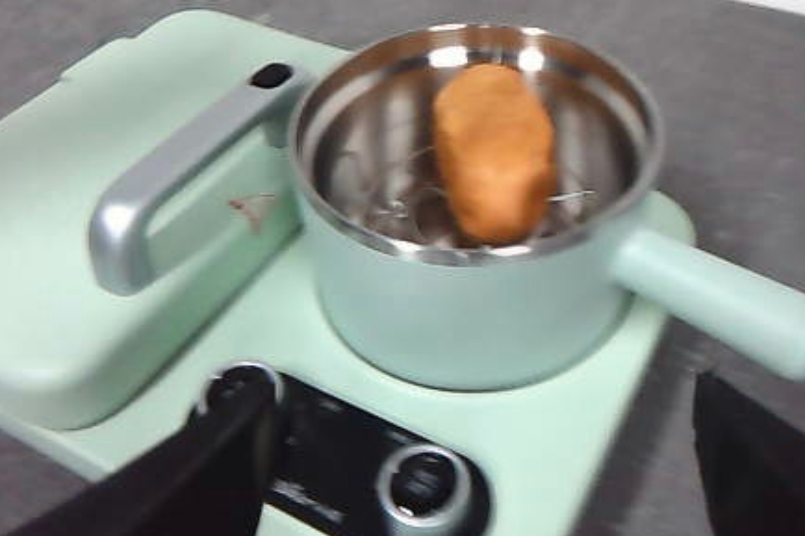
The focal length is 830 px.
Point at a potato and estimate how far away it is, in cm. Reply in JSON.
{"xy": [496, 151], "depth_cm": 34.6}
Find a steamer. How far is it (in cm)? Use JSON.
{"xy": [468, 271], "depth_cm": 30.1}
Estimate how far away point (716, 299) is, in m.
0.313
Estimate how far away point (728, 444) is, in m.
0.104
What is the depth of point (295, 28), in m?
0.677
